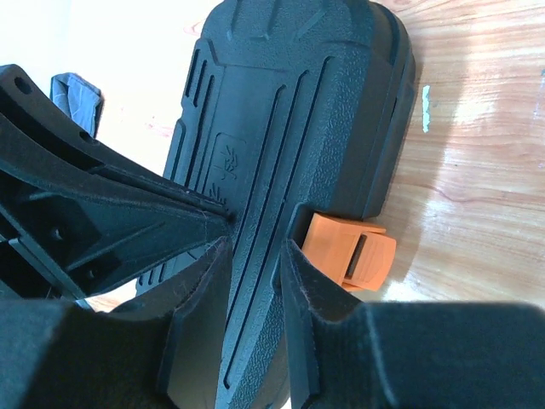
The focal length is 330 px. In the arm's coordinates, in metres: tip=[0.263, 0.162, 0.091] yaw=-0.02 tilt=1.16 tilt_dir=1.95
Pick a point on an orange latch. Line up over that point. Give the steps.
Orange latch: at (349, 249)
Going straight down, the gripper lands at: (277, 246)
Gap right in the image ≈ 0.027 m
Gap up in the image ≈ -0.001 m
Image right, in the arm's axes = (cos(yaw), sin(yaw)) = (cos(-0.02), sin(-0.02)) = (1.000, -0.020)
Image up, in the arm's axes = (-sin(yaw), cos(yaw)) = (0.020, 1.000)
Move = gap right · image right + gap up · image up = 0.027 · (1.000, -0.020) + (-0.001) · (0.020, 1.000) = (0.027, -0.002) m
Goal = tip + move = (0.263, 0.162) + (0.027, -0.002) = (0.290, 0.160) m
Distance to move = √(0.027² + (-0.002)²) = 0.027 m
Lined up before the move (within 0.02 m)? 0.027 ≥ 0.02, so no
